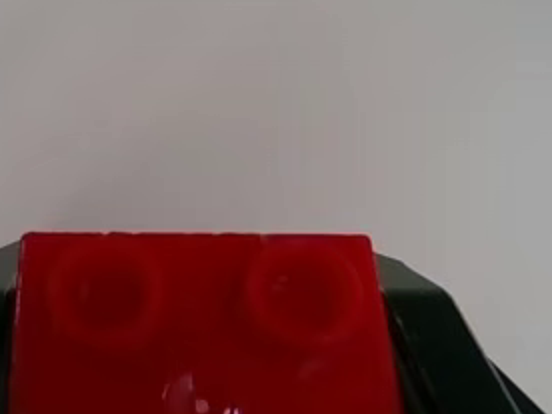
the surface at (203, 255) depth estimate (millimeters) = 71
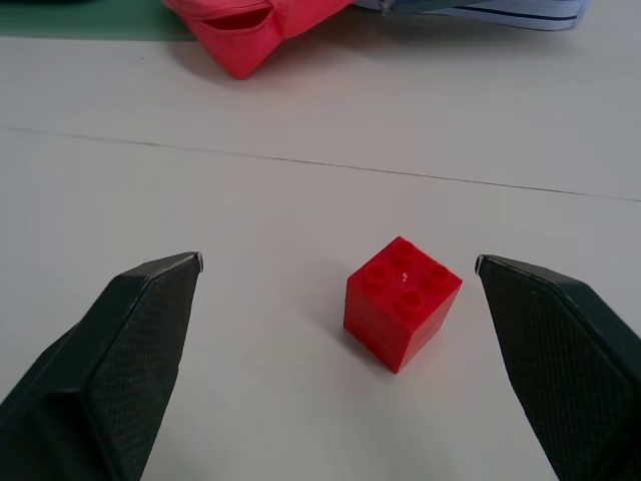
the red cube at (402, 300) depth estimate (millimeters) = 133
